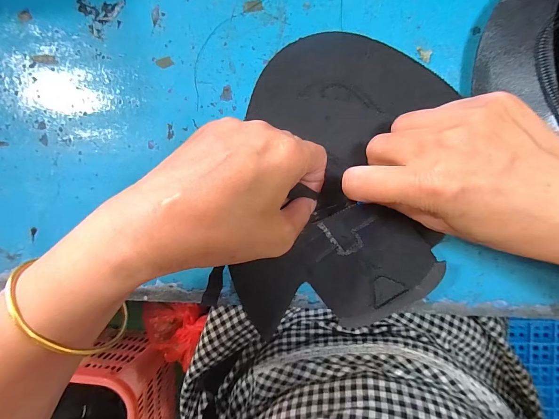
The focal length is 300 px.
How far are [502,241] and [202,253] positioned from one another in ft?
0.488

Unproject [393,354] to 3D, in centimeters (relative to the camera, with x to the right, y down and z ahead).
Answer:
(11.3, 14.4, 29.6)

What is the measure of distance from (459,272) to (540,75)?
14.0 centimetres

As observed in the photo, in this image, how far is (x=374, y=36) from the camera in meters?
0.215

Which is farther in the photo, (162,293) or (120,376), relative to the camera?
(120,376)

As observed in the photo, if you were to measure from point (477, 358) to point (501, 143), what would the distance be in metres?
0.300

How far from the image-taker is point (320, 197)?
0.729 ft

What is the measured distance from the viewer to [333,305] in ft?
0.758

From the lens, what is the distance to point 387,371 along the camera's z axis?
0.910 feet

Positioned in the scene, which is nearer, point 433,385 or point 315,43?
point 315,43

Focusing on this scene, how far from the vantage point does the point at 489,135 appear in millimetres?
143

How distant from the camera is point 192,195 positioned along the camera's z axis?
0.134 m

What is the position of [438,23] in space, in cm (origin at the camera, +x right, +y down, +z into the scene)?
(11.3, -13.2, 21.2)

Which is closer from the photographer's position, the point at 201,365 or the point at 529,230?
the point at 529,230

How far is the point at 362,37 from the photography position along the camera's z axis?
0.216 m

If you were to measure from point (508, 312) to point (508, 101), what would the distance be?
0.519ft

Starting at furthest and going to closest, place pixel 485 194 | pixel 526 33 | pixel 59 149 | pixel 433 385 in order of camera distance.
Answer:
pixel 433 385 > pixel 59 149 > pixel 526 33 > pixel 485 194

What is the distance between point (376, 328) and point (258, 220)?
25.8cm

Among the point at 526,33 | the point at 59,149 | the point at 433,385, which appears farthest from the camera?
the point at 433,385

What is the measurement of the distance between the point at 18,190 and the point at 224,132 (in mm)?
203

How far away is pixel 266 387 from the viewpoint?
0.304 m

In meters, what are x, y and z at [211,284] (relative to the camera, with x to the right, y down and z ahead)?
(-0.051, 0.057, 0.226)

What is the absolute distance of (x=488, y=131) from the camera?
0.143m
